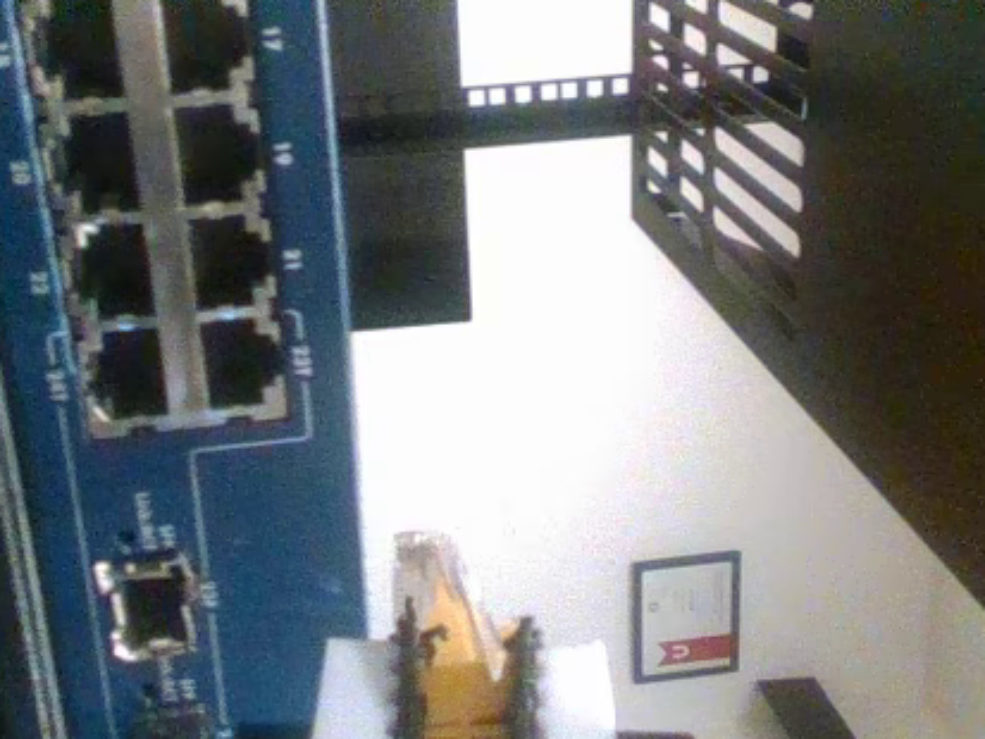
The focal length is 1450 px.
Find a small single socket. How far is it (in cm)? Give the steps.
Pixel: (151, 606)
Edge pixels: (111, 613), (199, 592)
Size in pixels = √((199 − 111)² + (613 − 592)²) = 90 px
Physical size ≈ 1.2 cm
Depth = focal length × physical size ÷ size in pixels = 1450 × 1.2 ÷ 90 = 19.3 cm
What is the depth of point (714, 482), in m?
4.107
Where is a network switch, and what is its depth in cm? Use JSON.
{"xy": [237, 556], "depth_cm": 20.0}
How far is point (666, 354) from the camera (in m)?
3.907
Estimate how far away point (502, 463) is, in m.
3.952
